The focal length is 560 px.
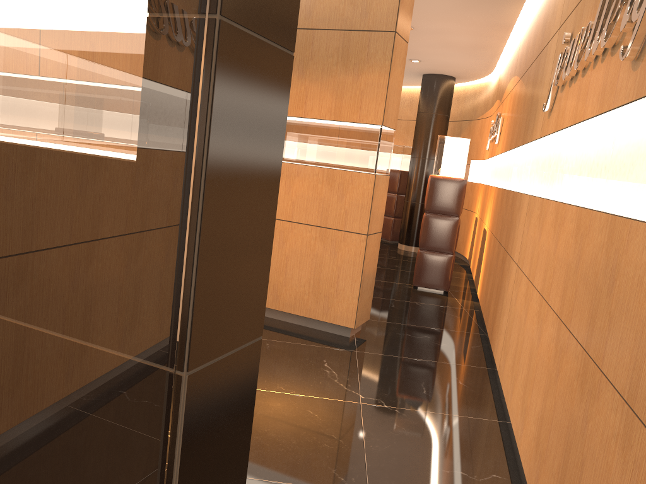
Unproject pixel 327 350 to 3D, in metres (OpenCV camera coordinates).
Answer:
(0.03, 0.88, 4.54)

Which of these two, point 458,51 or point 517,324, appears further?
point 458,51

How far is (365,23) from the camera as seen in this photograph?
4.59 m

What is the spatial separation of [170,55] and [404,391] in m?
3.21

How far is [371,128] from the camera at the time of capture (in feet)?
15.2

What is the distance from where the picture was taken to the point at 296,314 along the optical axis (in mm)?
5072

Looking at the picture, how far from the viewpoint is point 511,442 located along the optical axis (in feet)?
10.9

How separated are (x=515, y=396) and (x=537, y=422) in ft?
2.26

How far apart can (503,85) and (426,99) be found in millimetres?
2495

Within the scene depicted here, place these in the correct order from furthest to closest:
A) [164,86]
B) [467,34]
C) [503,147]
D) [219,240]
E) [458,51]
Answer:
[458,51]
[467,34]
[503,147]
[219,240]
[164,86]

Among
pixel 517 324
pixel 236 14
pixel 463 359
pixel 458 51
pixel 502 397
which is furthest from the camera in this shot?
pixel 458 51

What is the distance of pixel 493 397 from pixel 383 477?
1.50m

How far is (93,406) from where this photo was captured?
42.6 inches

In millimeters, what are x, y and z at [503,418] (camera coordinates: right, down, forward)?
(1176, 1152, 3654)

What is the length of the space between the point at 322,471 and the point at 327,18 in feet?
11.8

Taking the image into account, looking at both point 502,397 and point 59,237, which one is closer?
point 59,237

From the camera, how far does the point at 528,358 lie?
10.3 ft

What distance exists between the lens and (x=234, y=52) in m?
1.38

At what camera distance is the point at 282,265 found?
5.08 m

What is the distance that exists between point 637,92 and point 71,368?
6.41 feet

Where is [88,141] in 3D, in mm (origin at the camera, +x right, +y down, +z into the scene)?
(-395, -170, 943)

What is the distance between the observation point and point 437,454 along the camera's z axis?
121 inches

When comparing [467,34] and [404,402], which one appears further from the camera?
[467,34]
